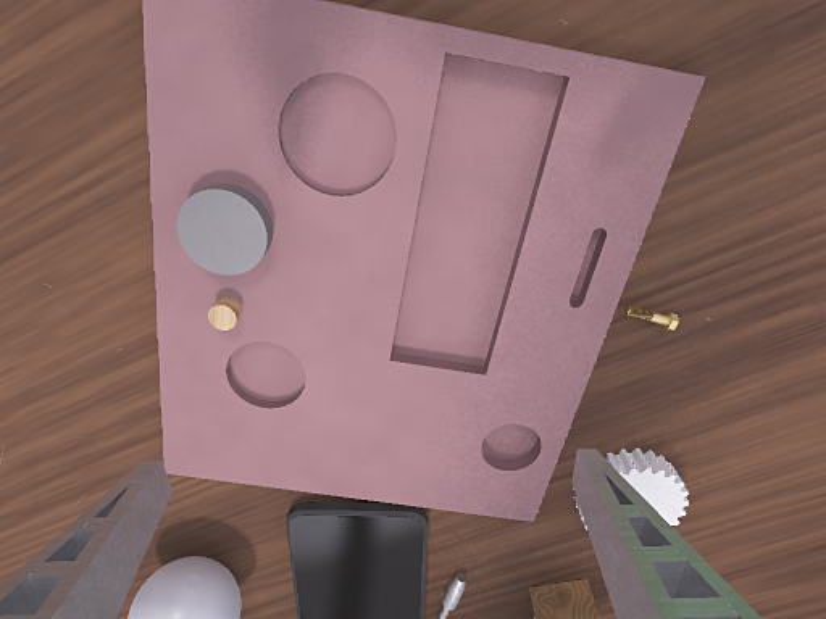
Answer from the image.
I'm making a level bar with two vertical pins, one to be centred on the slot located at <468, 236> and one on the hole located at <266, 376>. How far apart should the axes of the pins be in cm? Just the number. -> 9.9
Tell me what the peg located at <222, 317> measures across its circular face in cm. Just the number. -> 1.0
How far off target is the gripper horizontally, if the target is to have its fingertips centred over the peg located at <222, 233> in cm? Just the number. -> 6.3
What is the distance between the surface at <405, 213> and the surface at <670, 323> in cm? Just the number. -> 11.3
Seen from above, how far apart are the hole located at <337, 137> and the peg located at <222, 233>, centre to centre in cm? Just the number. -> 5.0
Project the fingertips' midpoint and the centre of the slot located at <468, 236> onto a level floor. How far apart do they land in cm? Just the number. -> 3.8
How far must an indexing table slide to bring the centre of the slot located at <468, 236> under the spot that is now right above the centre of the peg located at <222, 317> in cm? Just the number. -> 9.5
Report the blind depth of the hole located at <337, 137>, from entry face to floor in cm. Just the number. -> 0.3
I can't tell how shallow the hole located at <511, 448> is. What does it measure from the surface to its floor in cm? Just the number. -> 0.7
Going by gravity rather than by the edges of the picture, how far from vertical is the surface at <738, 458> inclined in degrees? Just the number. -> 90
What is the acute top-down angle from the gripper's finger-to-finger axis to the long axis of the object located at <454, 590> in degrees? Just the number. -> 73
